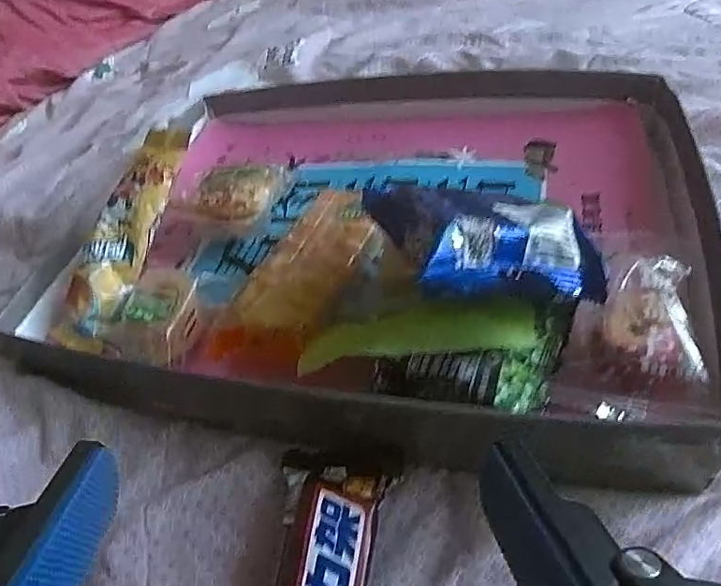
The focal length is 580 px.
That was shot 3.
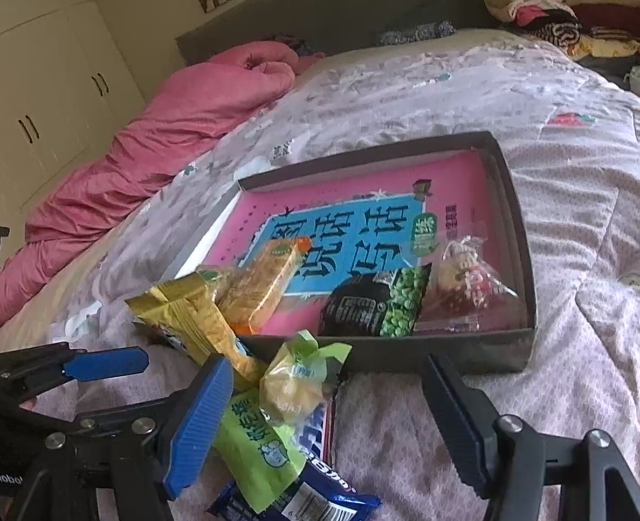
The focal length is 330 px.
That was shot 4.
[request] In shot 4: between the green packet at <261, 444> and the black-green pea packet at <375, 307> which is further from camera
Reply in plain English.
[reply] In terms of distance to the camera, between the green packet at <261, 444> and the black-green pea packet at <375, 307> the larger belongs to the black-green pea packet.
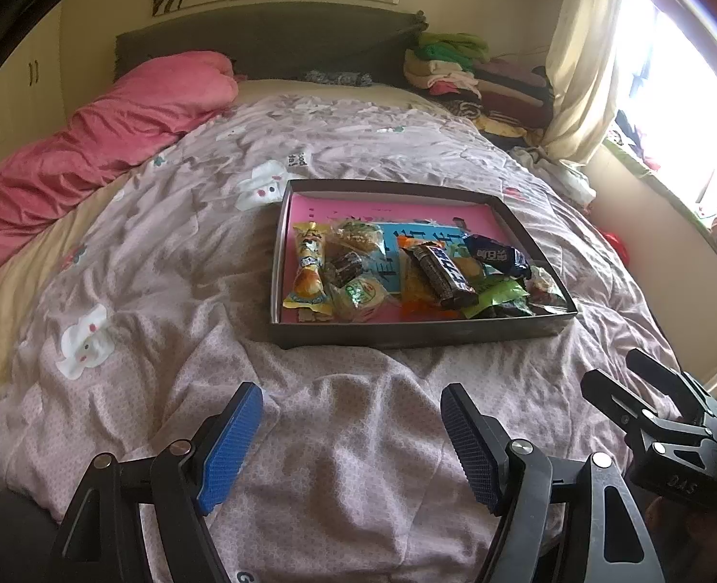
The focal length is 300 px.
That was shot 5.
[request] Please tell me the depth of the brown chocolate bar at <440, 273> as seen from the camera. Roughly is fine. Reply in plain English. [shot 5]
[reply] The distance from the camera to the brown chocolate bar at <440, 273> comes out to 0.24 meters.
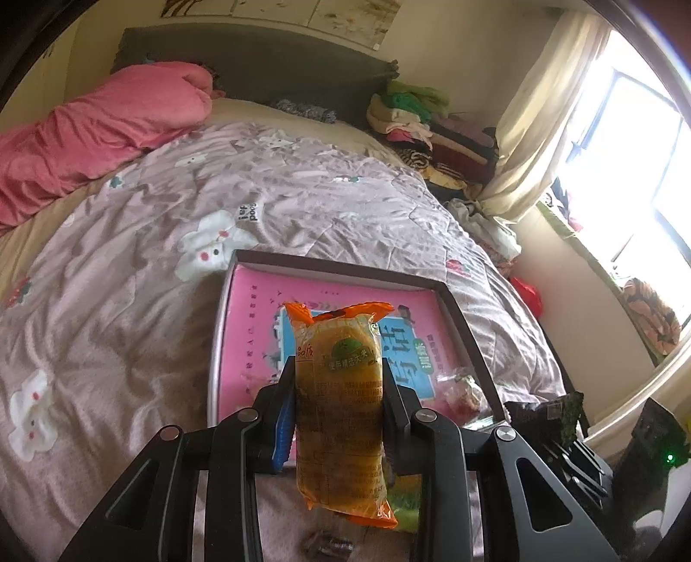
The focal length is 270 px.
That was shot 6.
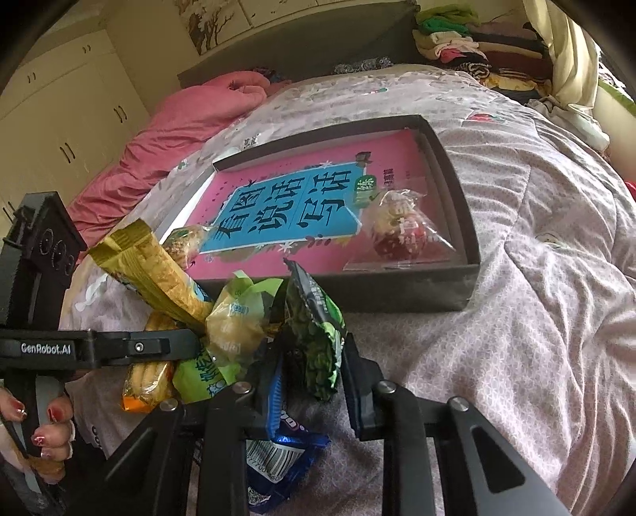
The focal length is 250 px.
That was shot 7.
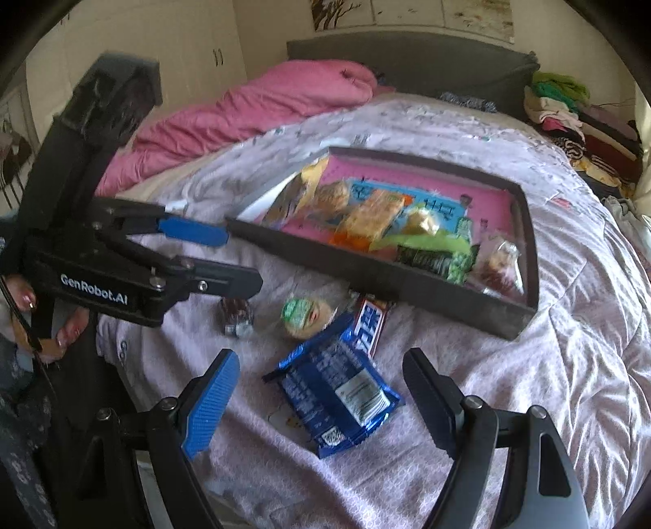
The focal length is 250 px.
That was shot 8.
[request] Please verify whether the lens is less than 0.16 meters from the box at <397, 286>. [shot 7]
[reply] yes
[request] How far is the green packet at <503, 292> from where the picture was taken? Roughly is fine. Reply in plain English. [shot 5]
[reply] Seen from the camera, the green packet at <503, 292> lies at a depth of 0.25 meters.
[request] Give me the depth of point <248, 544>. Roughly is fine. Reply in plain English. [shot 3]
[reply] Judging by eye, point <248, 544> is 0.17 meters from the camera.
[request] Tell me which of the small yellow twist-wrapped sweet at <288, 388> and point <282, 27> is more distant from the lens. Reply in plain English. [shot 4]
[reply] Checking the small yellow twist-wrapped sweet at <288, 388> against point <282, 27>, the farther from the camera turns out to be point <282, 27>.
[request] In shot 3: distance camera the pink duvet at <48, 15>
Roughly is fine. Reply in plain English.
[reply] The range from the camera to the pink duvet at <48, 15> is 0.63 meters.
